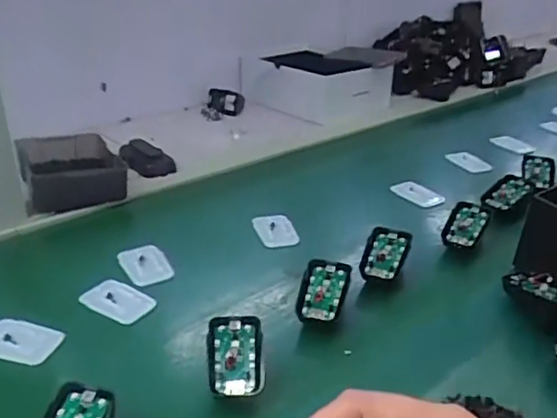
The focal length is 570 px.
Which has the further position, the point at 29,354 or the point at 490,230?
the point at 490,230

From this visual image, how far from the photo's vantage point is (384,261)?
589mm

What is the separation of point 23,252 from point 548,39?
165.4 centimetres

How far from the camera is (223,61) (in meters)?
1.078

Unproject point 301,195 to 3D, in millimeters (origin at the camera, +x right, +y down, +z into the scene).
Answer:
(32, -18, 778)

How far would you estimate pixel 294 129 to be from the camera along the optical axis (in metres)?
1.033

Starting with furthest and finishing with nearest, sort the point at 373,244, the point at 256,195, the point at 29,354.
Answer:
1. the point at 256,195
2. the point at 373,244
3. the point at 29,354

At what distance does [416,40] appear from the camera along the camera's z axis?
130.8 centimetres

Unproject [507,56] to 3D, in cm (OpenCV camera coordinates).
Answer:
(56.4, -37.5, 140.3)

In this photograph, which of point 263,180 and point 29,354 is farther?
point 263,180

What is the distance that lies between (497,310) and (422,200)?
9.45 inches

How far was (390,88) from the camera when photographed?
1.120 metres

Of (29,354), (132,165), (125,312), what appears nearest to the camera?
(29,354)

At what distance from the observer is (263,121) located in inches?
42.95

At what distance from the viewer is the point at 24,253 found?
0.679m

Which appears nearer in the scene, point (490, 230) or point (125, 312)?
point (125, 312)

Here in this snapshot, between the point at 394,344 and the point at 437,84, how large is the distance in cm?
80.6

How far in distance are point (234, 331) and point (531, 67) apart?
4.087 feet

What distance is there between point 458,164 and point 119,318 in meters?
0.584

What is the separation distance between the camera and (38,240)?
0.679 metres

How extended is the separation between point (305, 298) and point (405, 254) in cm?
13.5

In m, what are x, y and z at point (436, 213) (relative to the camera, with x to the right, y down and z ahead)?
(0.216, 0.006, 0.780)

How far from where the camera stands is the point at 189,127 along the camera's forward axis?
3.096 ft
